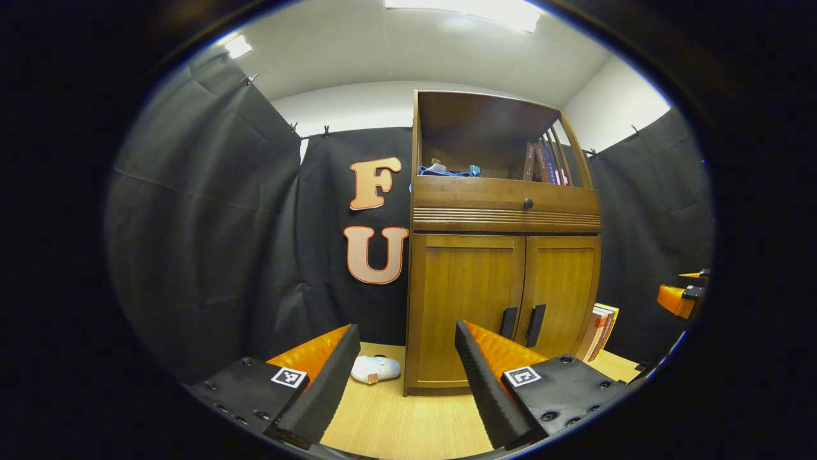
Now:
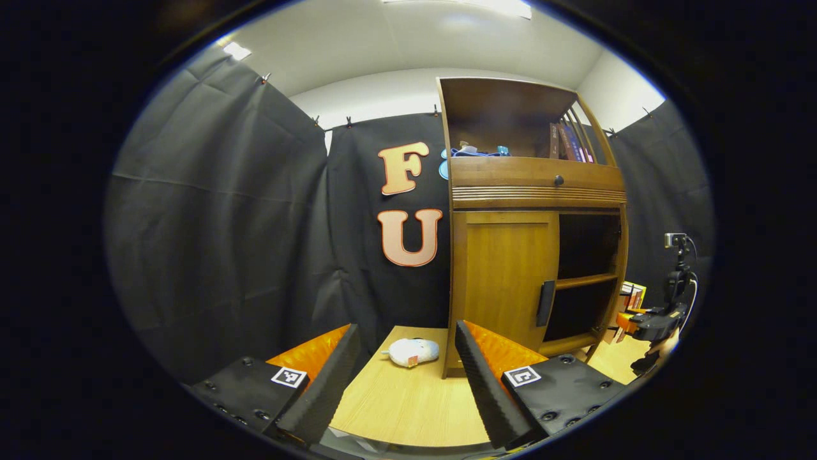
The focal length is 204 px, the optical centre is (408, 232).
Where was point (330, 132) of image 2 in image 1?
[306, 140]
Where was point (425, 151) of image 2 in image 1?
[397, 166]
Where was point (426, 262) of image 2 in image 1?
[390, 281]
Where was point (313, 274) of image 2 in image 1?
[276, 285]
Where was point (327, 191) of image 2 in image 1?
[297, 201]
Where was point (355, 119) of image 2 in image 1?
[332, 128]
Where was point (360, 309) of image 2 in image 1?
[323, 323]
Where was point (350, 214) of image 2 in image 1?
[317, 226]
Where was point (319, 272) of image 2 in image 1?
[282, 283]
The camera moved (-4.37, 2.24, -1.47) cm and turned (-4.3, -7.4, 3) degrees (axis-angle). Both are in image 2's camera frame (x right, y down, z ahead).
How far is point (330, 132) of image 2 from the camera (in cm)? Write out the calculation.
Same point in image 1: (306, 140)
Lens distortion: too large to triangulate
Depth: about 122.9 cm
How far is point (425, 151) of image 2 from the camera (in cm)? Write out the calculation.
Same point in image 1: (397, 166)
Lens distortion: too large to triangulate
Depth: about 115.5 cm
